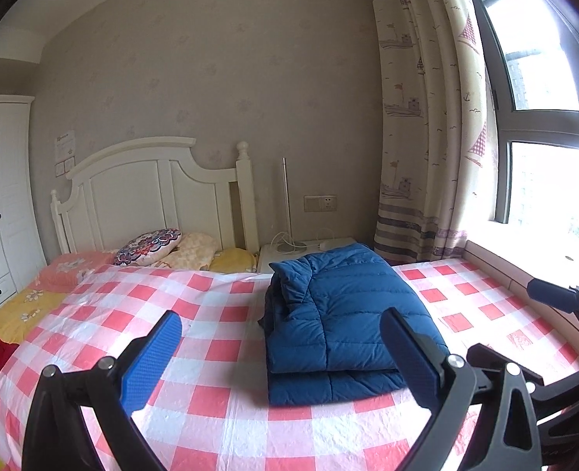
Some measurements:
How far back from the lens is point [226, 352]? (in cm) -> Around 37.9 cm.
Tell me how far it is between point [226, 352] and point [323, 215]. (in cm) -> Around 106.3 cm.
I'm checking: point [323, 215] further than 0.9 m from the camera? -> Yes.
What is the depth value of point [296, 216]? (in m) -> Around 1.338 m.
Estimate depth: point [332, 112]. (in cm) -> Around 118.6 cm.
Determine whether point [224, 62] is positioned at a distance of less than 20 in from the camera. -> No.
